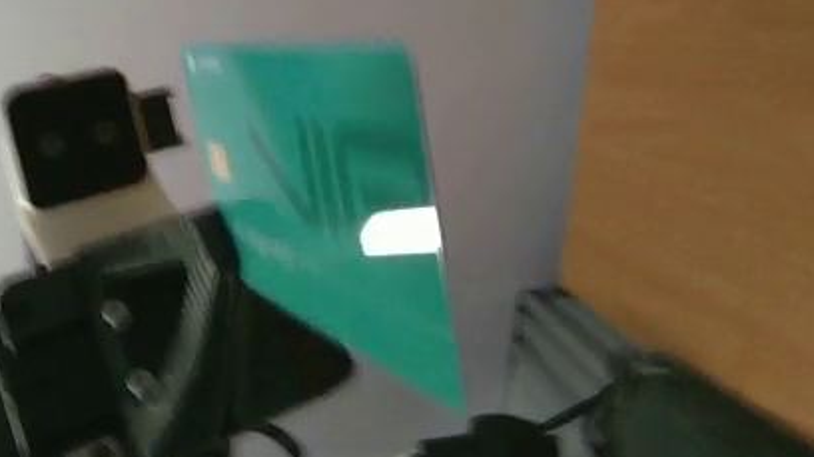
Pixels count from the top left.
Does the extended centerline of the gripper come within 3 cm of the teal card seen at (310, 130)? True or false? True
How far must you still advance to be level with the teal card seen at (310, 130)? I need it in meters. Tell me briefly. The axial distance from the jaws to the teal card seen at (310, 130) is 0.041 m.
